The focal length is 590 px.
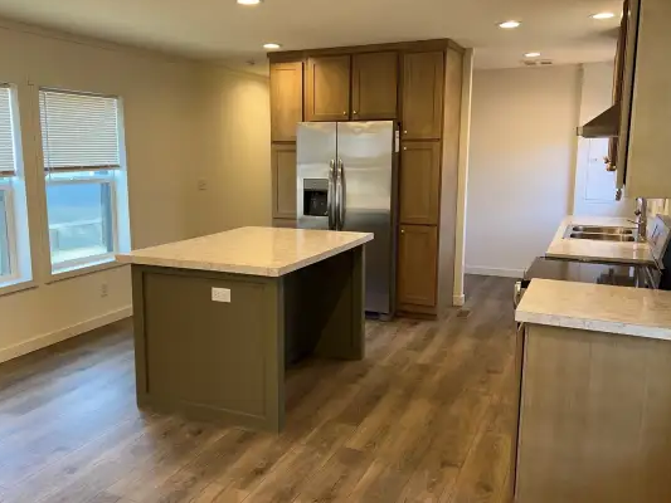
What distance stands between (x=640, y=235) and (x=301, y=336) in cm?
228

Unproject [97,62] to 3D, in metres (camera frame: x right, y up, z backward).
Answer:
(-1.84, 1.46, -4.48)

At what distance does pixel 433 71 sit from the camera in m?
4.65

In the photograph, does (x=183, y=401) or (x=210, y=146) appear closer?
(x=183, y=401)

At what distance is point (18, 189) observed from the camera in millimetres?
3968

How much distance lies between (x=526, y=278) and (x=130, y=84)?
3632 millimetres

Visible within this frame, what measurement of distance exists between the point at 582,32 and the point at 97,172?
12.5 ft

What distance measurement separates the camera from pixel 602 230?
432 centimetres

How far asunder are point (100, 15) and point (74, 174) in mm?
1313

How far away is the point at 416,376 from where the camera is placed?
379 cm

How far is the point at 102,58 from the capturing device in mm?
4520

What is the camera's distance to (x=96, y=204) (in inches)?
187

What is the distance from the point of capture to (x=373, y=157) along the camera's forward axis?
479 centimetres

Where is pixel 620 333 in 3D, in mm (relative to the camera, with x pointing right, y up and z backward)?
(911, -264, -1946)

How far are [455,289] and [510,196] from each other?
5.17 ft

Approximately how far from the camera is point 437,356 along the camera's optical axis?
4.17 m

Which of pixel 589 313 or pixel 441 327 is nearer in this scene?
pixel 589 313

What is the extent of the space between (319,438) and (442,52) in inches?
122

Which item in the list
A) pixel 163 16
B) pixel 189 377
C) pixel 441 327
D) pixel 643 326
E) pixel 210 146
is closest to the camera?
pixel 643 326

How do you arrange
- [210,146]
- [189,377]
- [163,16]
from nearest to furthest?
[189,377] → [163,16] → [210,146]

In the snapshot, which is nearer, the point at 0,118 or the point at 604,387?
the point at 604,387

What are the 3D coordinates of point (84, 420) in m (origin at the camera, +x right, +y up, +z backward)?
(-1.32, -0.89, -3.08)

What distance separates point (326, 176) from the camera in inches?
196
